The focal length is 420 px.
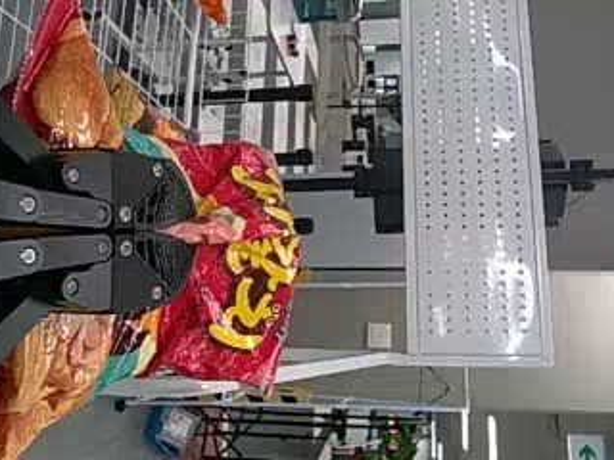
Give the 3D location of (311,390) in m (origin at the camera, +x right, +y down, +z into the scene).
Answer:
(0.029, 0.835, 2.172)

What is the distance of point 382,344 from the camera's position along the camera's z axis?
6.993 feet

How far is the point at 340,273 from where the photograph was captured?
2283 millimetres

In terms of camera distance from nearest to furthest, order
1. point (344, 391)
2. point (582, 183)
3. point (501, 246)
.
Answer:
point (501, 246), point (582, 183), point (344, 391)

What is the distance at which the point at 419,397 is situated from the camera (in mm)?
2022

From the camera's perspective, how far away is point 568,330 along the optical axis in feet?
6.460

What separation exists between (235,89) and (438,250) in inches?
71.93

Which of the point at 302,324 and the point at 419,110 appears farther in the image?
the point at 302,324

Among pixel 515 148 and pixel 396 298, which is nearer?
pixel 515 148

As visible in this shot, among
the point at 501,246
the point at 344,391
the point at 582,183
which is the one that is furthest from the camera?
the point at 344,391

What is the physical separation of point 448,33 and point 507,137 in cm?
18.9

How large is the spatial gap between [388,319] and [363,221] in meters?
0.545

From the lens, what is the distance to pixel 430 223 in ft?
1.867

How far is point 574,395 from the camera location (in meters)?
1.927

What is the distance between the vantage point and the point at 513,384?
198.4cm

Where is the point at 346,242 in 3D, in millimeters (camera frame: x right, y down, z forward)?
(221, 69, 2295)

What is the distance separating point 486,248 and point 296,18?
1842 millimetres

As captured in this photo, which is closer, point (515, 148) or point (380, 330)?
point (515, 148)

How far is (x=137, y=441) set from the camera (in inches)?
82.93

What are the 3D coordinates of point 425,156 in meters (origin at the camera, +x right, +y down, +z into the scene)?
(0.171, -0.107, 0.591)

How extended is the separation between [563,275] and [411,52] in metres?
1.862

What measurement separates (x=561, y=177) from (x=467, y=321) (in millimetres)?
1142

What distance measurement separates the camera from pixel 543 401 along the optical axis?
194.9cm
